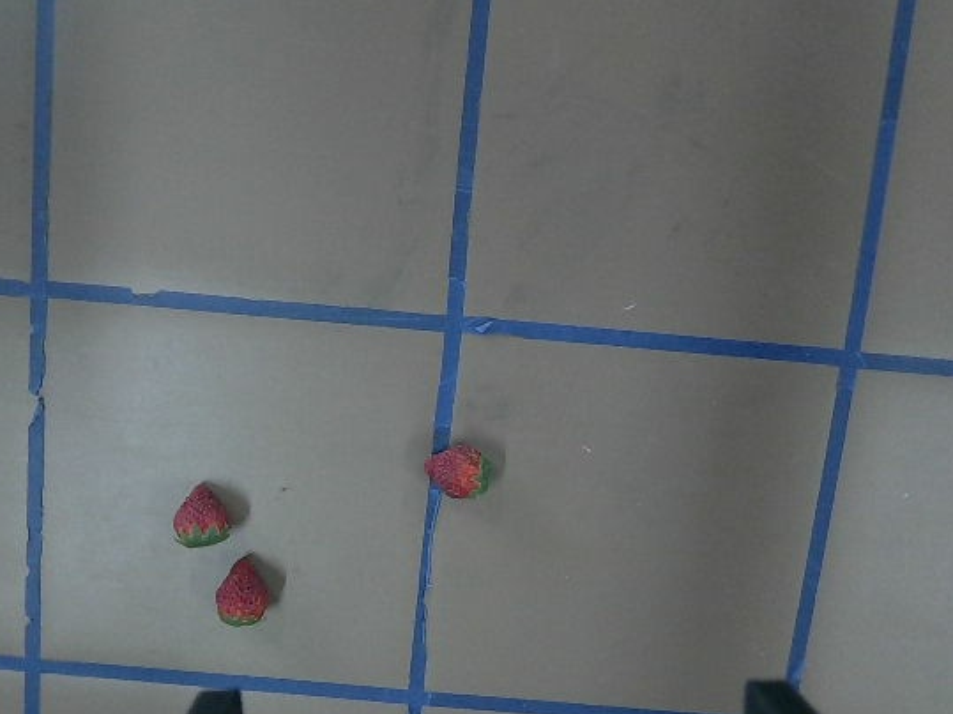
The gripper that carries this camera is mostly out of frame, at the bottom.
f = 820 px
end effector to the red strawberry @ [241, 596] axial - 32 centimeters.
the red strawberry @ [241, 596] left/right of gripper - Left.
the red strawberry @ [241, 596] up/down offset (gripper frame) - 9 centimeters down.
